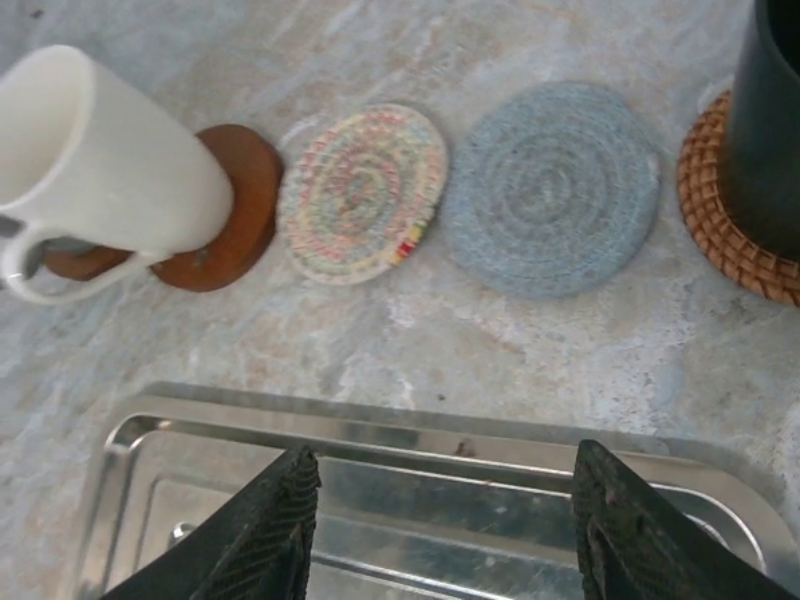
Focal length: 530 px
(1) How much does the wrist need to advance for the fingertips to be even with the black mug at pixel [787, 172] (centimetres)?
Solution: About 8.2 centimetres.
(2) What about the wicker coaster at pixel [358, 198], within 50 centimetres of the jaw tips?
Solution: Yes.
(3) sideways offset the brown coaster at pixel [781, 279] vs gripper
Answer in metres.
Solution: Best guess: 0.131 metres right.
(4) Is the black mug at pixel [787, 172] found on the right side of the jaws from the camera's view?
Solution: Yes.
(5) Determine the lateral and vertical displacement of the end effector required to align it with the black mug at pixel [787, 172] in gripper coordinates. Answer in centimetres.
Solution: It's 10.1 centimetres right and 3.4 centimetres up in the gripper's frame.
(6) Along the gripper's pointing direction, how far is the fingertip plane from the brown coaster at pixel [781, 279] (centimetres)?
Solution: Something like 11.1 centimetres.
